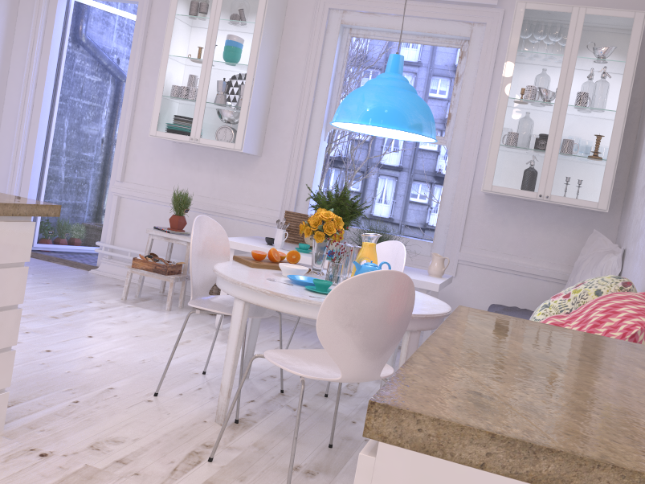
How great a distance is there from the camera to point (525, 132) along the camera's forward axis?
15.7 ft

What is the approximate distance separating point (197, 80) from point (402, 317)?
139 inches

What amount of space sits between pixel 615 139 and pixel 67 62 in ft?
15.9

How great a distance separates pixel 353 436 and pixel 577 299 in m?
1.17

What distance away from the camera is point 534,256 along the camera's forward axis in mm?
5175

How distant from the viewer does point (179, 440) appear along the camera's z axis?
2.82 meters

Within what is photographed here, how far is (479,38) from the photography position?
17.3ft

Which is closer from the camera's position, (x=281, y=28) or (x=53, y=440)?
(x=53, y=440)

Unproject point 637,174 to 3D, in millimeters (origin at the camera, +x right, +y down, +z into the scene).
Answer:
(2004, -433, 4556)

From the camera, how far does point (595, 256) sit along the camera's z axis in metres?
4.77

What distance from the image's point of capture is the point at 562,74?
4.71 metres

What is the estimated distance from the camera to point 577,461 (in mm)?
789

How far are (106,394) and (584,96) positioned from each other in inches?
137

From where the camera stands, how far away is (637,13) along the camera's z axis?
4.57 metres

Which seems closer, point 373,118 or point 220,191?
point 373,118

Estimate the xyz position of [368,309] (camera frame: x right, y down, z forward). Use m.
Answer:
(0.15, 0.23, 2.42)

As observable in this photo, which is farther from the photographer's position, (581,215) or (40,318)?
(581,215)

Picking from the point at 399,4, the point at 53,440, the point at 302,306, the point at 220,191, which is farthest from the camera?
the point at 220,191

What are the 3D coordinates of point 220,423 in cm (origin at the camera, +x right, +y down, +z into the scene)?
(-44, 78, 307)

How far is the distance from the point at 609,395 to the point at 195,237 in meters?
2.55

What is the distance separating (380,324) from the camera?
2.46 meters

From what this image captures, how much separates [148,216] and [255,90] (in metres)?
1.52

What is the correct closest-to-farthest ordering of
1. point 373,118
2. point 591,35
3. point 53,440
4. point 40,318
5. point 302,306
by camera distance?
point 53,440
point 302,306
point 373,118
point 40,318
point 591,35
